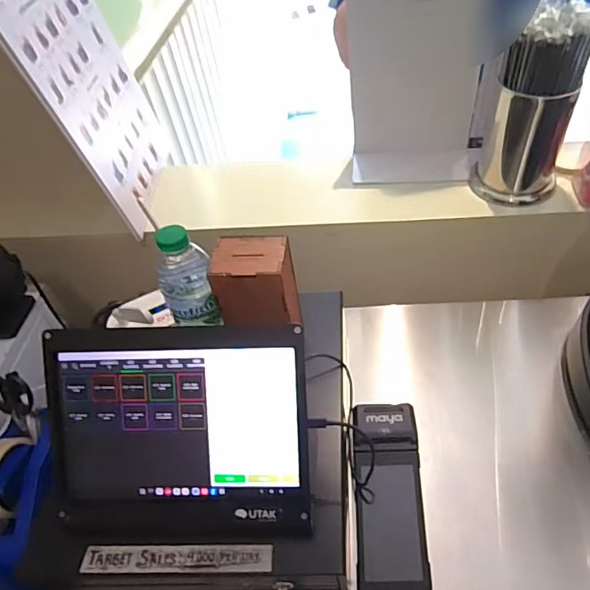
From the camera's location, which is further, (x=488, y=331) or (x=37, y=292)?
(x=488, y=331)

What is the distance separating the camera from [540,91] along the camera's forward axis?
0.67 metres

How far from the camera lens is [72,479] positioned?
1.592 ft

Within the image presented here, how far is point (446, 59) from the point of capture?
88.7 centimetres

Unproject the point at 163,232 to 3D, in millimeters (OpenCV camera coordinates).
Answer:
(-129, -61, 500)

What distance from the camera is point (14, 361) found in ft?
2.13

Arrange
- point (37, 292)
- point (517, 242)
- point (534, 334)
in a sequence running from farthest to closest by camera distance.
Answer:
point (534, 334)
point (517, 242)
point (37, 292)

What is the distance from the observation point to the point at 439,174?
2.803 ft

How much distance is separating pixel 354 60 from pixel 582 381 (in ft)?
2.21

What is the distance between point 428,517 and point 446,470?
0.15 meters

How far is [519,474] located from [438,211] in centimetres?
66.7

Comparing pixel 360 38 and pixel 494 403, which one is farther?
pixel 494 403

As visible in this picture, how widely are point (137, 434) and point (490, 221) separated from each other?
2.064ft

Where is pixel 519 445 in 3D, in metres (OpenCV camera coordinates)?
(0.524, 0.351, 1.045)

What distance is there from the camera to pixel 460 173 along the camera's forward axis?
2.770 feet

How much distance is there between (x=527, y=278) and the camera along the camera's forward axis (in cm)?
84.7

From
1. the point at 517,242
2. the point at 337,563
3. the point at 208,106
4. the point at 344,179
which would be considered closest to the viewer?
the point at 337,563

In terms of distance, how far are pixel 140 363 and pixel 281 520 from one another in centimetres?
20.8

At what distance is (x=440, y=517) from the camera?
130.0 cm

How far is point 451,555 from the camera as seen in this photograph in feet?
4.15

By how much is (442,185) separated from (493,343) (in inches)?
16.93

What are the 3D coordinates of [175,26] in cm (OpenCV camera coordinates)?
(-29.2, -67.0, 129.2)

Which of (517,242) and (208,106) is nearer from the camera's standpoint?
(517,242)
